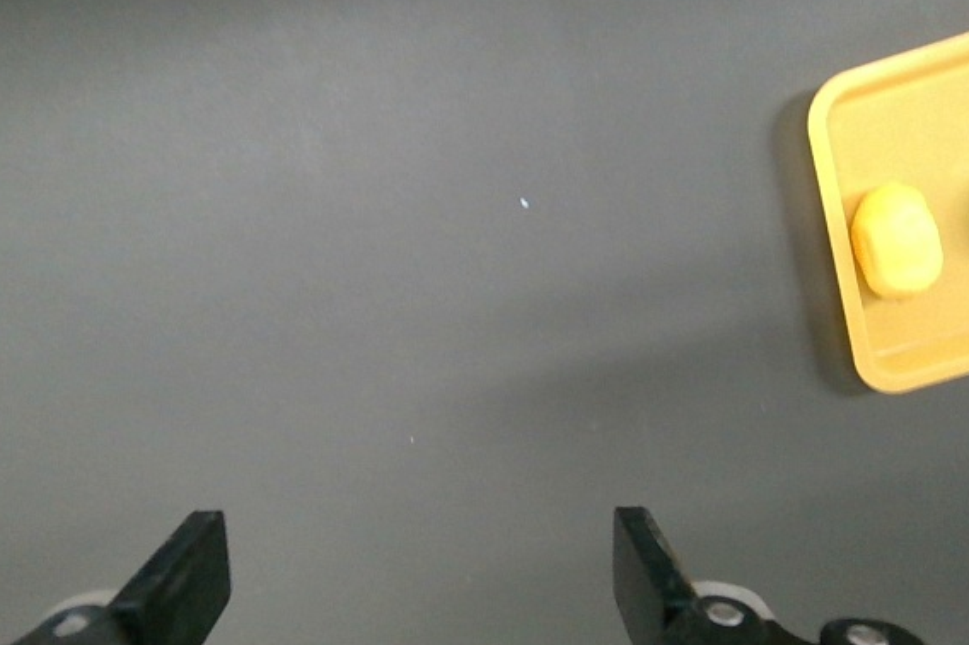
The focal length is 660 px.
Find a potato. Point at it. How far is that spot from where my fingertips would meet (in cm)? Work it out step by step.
Where the fingertips would meet: at (422, 552), depth ≈ 16.4 cm
Potato: at (896, 238), depth ≈ 50.5 cm
Forward = object depth - fingertip depth = 50.5 - 16.4 = 34.1 cm
Right of the fingertips ≈ 34.3 cm
Down from the fingertips ≈ -11.2 cm
Straight-line distance = √(forward² + right² + down²) = √(34.1² + 34.3² + (-11.2)²) = 49.6 cm
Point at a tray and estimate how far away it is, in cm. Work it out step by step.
Location: (937, 118)
Edge pixels: (905, 53), (905, 389)
Size in the image = 389 - 53 = 336 px
Physical size ≈ 26.6 cm
Depth = focal length · physical size / size in the image = 660 · 26.6 / 336 = 52.2 cm
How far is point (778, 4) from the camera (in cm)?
51.2
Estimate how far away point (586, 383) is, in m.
0.573
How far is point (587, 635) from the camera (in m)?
0.621
